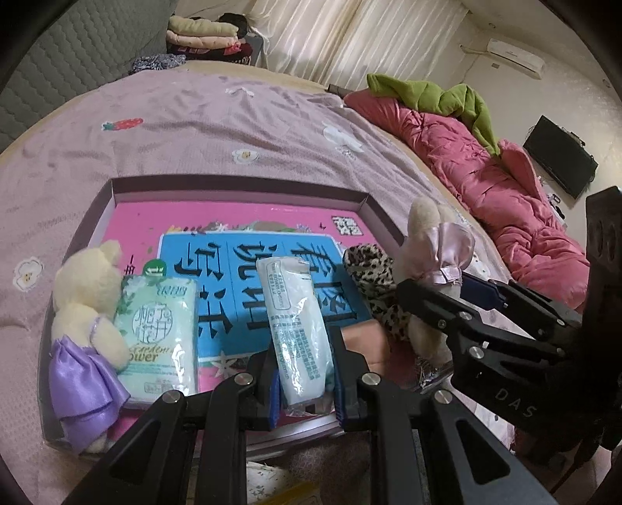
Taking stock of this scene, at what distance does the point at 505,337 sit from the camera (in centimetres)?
7.8

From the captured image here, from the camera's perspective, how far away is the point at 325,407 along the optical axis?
90 mm

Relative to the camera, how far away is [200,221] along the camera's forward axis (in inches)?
7.85

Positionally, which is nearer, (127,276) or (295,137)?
(127,276)

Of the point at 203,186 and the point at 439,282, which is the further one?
the point at 203,186

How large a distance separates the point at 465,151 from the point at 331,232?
0.782 metres

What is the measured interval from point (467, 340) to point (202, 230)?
0.207 metres

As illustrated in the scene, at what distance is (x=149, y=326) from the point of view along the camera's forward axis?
102 millimetres

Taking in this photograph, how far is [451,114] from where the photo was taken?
0.715 metres

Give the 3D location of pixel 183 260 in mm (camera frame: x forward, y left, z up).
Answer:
(167, 97, 9)

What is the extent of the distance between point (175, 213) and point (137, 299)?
4.56 inches

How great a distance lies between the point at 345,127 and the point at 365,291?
50.8cm

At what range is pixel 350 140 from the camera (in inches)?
18.07

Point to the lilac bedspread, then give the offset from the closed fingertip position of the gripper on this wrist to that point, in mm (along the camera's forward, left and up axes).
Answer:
(194, 128), offset (158, 174, 255)

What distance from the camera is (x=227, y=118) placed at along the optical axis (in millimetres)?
341

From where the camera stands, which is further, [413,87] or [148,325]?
[413,87]

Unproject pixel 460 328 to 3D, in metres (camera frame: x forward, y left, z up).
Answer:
(0.095, -0.072, -0.027)

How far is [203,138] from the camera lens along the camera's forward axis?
281 mm
